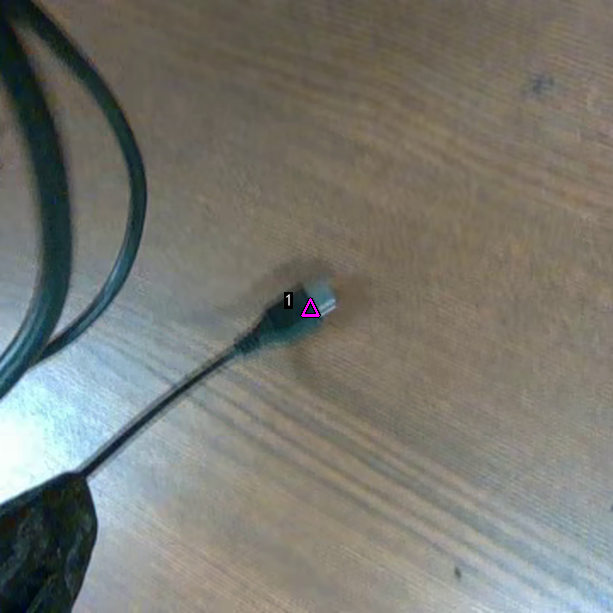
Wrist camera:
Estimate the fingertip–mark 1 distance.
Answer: Distance is 7.4in.
